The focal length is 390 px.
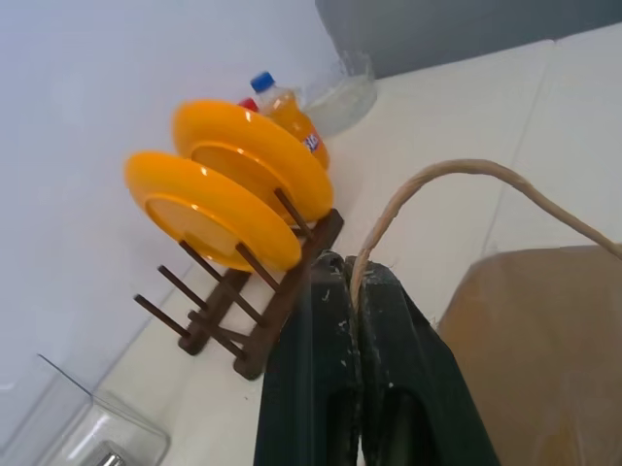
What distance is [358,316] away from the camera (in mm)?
72

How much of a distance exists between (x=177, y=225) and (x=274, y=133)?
14.6 cm

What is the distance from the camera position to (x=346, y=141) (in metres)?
0.607

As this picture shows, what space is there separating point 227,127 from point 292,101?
7.89 inches

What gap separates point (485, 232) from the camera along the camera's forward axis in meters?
0.345

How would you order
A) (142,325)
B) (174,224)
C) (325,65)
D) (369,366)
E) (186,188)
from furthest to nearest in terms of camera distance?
(325,65) > (142,325) > (174,224) > (186,188) > (369,366)

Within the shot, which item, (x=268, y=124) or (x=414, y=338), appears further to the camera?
(x=268, y=124)

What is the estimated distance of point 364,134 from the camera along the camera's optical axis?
59.2cm

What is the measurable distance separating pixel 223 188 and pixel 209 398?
0.207m

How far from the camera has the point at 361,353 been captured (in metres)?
0.068

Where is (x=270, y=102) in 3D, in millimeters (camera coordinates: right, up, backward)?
(-53, 175, -505)

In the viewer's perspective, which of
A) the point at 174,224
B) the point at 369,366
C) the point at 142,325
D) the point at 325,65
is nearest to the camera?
the point at 369,366

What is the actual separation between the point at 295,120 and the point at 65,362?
1.340 feet

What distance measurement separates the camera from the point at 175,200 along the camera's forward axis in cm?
32.2

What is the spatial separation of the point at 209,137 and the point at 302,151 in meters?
0.090

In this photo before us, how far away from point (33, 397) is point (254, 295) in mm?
260

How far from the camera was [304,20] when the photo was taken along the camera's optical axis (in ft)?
2.370

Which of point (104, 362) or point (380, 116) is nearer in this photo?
point (104, 362)

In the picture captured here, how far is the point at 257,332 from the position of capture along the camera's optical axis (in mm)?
378

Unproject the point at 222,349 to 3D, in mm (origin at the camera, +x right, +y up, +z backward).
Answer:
(-95, -121, -410)

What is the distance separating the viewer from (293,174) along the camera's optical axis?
0.363 meters

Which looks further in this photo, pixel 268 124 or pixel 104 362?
pixel 104 362

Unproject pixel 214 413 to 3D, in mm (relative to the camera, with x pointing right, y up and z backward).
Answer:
(-89, -164, -354)
